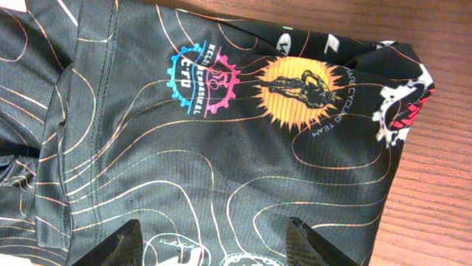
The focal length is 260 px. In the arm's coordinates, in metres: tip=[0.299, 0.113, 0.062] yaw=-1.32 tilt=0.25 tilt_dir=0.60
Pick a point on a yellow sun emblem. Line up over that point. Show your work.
Yellow sun emblem: at (297, 85)
Going straight down, the gripper lands at: (220, 190)
Gap right in the image ≈ 0.039 m
Gap up in the image ≈ 0.056 m
Image right, in the arm's axes = (cos(yaw), sin(yaw)) = (cos(-1.32), sin(-1.32)) = (0.248, -0.969)
Image up, in the arm's axes = (-sin(yaw), cos(yaw)) = (0.969, 0.248)
Move = gap right * image right + gap up * image up = 0.039 * (0.248, -0.969) + 0.056 * (0.969, 0.248) = (0.064, -0.024) m
New position = tip + move = (0.299, 0.113) + (0.064, -0.024) = (0.363, 0.089) m
Distance to move = sqrt(0.064^2 + (-0.024)^2) = 0.068 m
Already lined up (within 0.02 m)? 0.068 >= 0.02, so no
